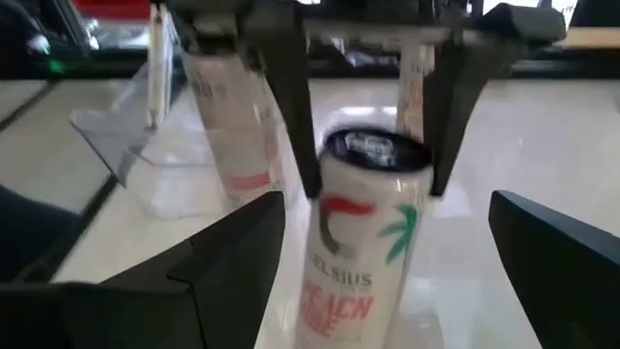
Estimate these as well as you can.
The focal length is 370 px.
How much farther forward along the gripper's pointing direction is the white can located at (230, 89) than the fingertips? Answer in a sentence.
Counting only the direction the gripper points, the white can located at (230, 89) is ahead of the jaw tips by 15.4 cm.
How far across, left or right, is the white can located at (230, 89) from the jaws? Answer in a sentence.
Measured sideways from the fingers, the position of the white can located at (230, 89) is 9.7 cm left.
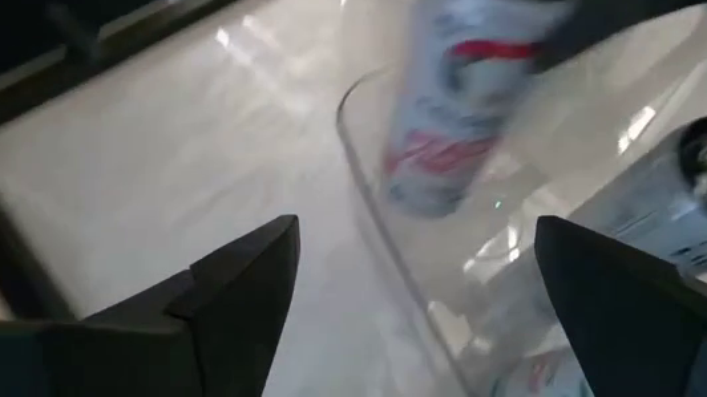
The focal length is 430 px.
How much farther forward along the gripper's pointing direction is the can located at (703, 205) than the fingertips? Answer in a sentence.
Counting only the direction the gripper points, the can located at (703, 205) is ahead of the jaw tips by 4.3 cm.
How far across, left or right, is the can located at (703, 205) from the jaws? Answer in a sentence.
Measured sideways from the fingers, the position of the can located at (703, 205) is 10.4 cm right.
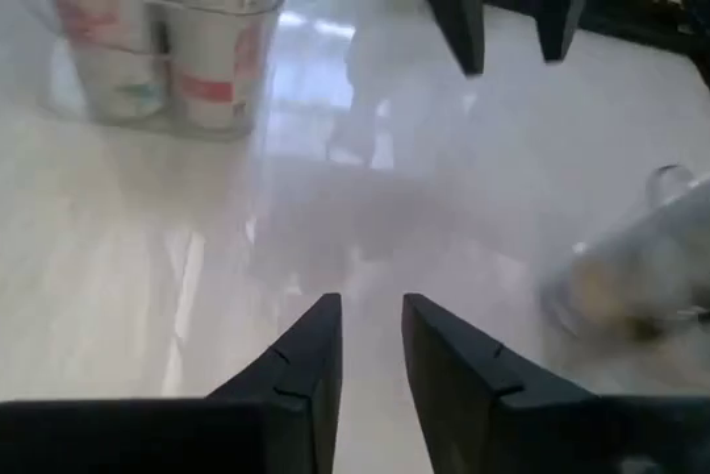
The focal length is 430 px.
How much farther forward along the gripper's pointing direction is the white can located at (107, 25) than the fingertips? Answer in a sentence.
Counting only the direction the gripper points, the white can located at (107, 25) is ahead of the jaw tips by 16.8 cm.
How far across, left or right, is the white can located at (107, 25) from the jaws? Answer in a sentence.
Measured sideways from the fingers, the position of the white can located at (107, 25) is 14.1 cm left.
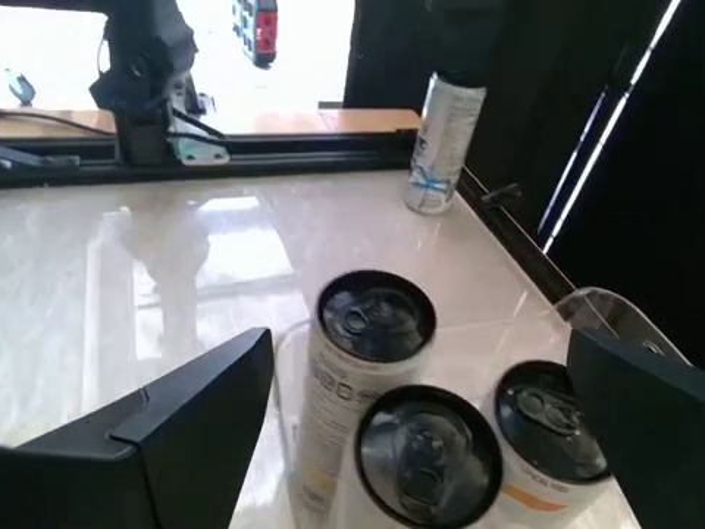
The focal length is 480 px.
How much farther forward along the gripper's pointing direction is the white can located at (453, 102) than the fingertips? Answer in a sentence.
Counting only the direction the gripper points, the white can located at (453, 102) is ahead of the jaw tips by 41.1 cm.
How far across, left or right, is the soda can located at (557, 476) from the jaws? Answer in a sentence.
Measured sideways from the fingers, the position of the soda can located at (557, 476) is 5.2 cm right.
